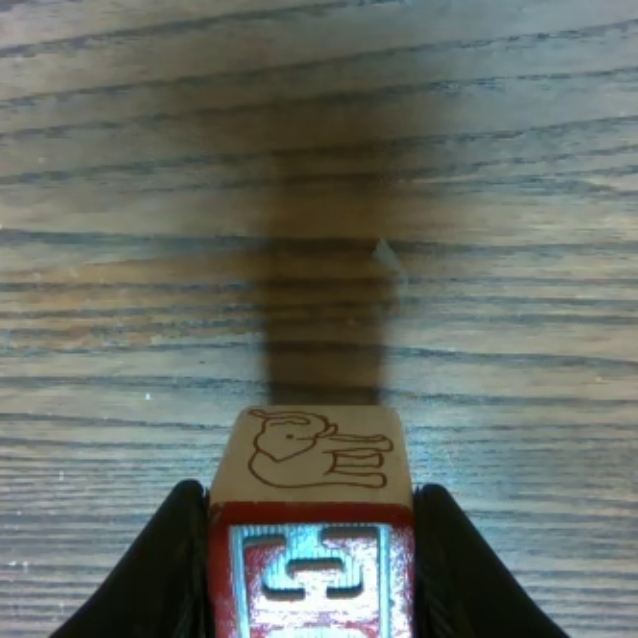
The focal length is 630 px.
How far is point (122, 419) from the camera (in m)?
0.133
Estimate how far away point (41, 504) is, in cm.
14.1
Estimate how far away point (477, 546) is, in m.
0.073
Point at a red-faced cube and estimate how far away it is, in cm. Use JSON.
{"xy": [310, 492], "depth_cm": 8.6}
